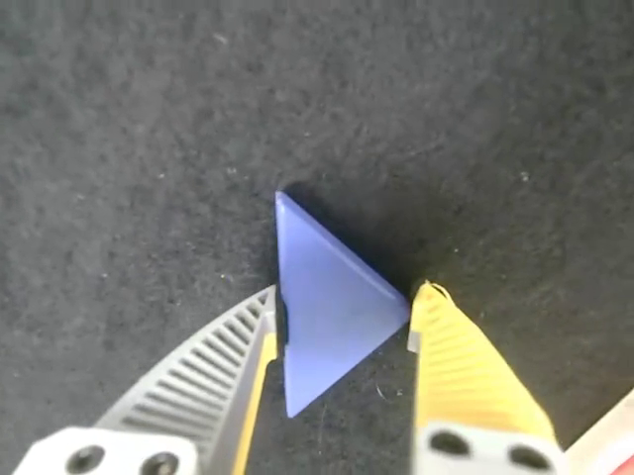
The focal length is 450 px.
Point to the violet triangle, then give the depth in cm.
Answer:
(326, 286), 11.0 cm

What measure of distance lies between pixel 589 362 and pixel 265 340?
0.095m

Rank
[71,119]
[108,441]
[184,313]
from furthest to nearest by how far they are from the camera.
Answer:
[184,313] → [71,119] → [108,441]

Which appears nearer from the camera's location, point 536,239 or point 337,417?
point 536,239

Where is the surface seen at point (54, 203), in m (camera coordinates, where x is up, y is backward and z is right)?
(0.008, -0.106, -0.062)

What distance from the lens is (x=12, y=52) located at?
9.1 centimetres

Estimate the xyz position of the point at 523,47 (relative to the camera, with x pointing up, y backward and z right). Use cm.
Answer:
(3.9, -9.2, 4.3)

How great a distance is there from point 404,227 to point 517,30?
0.048m

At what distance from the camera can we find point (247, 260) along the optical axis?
4.48 inches

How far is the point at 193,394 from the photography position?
87 millimetres

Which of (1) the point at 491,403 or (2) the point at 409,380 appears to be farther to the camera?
(2) the point at 409,380

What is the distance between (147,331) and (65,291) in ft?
0.075

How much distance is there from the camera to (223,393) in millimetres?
88

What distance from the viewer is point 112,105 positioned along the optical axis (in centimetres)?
9.6

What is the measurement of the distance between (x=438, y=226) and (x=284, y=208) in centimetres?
3.8

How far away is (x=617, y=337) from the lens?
127mm

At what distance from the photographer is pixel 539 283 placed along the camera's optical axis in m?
0.118

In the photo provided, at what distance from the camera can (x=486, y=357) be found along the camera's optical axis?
0.318 ft
